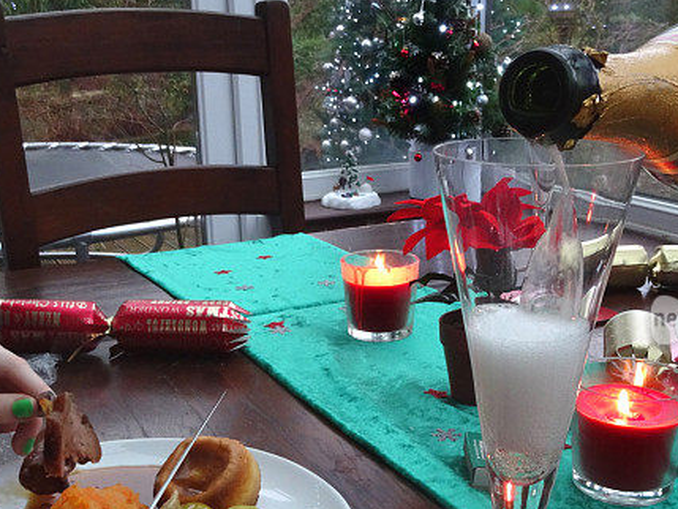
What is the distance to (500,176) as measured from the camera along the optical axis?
0.47m

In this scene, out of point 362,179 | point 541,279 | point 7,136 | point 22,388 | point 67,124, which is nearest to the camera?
point 541,279

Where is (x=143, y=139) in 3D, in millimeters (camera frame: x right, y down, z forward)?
(-602, -349, 2736)

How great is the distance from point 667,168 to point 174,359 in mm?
595

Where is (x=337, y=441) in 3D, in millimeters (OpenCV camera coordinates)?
(-1, 177, 811)

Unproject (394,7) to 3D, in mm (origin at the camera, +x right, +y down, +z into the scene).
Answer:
(193, -849, 3066)

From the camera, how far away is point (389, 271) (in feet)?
3.42

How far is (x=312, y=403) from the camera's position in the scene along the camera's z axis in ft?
2.89

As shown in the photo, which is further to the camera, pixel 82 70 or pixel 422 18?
pixel 422 18

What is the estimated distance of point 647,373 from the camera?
2.48 ft

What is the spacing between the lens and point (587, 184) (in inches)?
18.6

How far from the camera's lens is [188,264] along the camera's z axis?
4.64ft

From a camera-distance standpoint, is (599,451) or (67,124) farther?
(67,124)

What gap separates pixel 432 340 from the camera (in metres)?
1.06

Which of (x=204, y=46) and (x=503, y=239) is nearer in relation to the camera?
(x=503, y=239)

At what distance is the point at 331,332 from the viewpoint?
109 cm

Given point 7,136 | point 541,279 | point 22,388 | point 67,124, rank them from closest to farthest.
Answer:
point 541,279 → point 22,388 → point 7,136 → point 67,124

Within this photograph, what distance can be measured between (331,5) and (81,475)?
2492 mm

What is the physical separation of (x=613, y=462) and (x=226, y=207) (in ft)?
3.78

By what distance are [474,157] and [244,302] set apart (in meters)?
0.71

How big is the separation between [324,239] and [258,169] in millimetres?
270

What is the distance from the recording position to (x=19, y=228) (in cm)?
150

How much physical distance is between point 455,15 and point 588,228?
2.42 m
